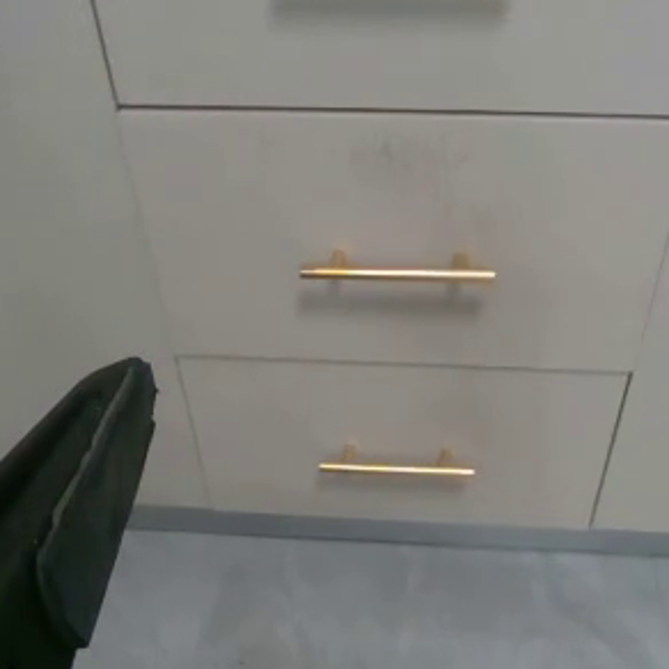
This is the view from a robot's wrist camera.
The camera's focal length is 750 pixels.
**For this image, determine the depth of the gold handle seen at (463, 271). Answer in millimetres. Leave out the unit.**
604

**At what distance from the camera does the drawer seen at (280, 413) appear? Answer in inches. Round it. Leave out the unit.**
28

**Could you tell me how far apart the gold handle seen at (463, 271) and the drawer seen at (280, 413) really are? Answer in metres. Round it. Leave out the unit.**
0.23

